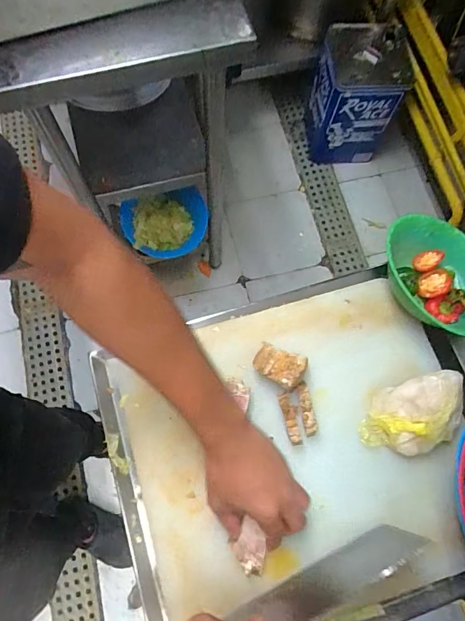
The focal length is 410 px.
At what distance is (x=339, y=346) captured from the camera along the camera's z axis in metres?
0.526

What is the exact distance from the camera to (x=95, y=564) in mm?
1109

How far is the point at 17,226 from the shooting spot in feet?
0.799

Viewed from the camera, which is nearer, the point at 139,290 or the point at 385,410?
the point at 139,290

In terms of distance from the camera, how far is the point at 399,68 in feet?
3.907

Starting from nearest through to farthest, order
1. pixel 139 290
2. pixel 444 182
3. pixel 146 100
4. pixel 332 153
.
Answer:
pixel 139 290
pixel 146 100
pixel 444 182
pixel 332 153

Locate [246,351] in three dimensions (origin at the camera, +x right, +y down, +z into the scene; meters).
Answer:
(0.018, 0.051, 0.523)

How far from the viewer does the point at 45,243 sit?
0.283 metres

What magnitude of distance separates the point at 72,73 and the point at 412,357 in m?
0.563

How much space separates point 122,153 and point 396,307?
788mm

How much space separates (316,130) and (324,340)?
1.131m

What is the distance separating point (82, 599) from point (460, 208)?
1.548m

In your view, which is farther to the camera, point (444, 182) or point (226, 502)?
point (444, 182)

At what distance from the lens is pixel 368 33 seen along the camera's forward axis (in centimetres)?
125.4

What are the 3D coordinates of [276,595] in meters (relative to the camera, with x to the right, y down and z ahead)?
(0.043, 0.283, 0.413)

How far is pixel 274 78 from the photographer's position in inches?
60.87

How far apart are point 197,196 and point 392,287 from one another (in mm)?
636

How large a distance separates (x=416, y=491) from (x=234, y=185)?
4.232 feet

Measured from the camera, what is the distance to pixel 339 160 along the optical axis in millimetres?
1496

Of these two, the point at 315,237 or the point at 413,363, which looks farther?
the point at 315,237

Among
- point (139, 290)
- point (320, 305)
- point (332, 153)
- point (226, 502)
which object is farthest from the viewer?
point (332, 153)

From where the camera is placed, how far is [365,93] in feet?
4.031

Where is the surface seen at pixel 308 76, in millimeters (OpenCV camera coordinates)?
(276, -851, 1512)
